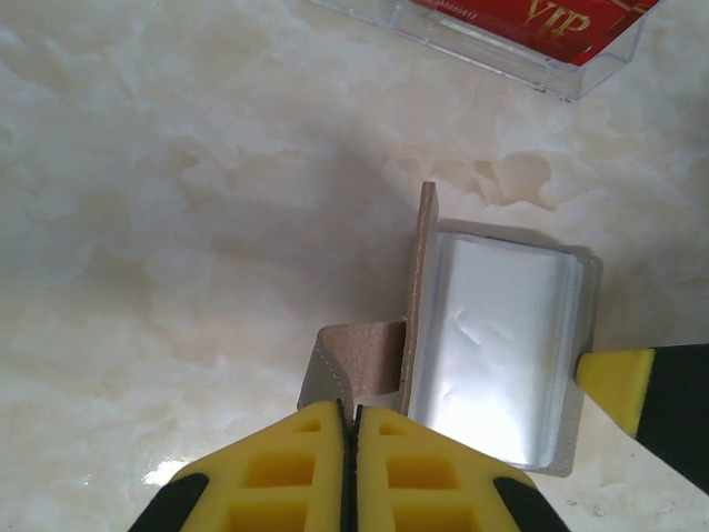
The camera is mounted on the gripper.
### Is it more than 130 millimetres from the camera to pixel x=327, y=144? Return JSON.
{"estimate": true}

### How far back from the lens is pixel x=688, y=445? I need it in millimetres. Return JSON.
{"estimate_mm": 154}

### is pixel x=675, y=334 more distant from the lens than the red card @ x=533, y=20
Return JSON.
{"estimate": true}

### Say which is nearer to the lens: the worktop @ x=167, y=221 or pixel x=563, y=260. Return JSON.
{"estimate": "worktop @ x=167, y=221"}

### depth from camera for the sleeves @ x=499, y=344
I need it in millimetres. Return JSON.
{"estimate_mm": 196}

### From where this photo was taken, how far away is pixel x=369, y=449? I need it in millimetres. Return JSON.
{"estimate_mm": 71}

